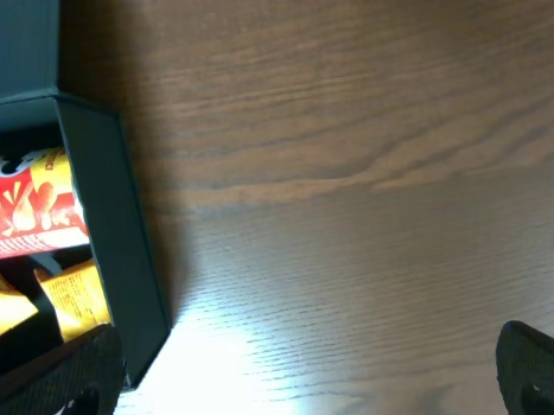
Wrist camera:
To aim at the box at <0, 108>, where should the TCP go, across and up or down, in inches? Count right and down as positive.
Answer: (-6.5, -1.4)
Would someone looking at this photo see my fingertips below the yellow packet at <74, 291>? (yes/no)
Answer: yes
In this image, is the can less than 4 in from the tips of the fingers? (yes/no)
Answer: no
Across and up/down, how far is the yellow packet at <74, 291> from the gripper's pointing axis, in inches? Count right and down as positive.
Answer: (-5.8, 3.0)
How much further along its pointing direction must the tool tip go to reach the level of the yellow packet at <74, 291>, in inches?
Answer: 5.0
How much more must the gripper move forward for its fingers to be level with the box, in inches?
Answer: 5.4
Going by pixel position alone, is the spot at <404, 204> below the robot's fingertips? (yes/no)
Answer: no
